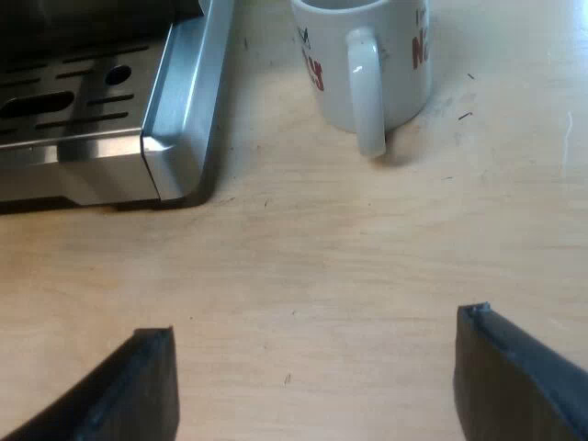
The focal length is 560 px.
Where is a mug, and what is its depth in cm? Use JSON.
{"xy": [367, 55], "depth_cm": 29.8}
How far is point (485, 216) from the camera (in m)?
0.322
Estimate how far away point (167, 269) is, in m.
0.348
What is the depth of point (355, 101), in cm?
31.0
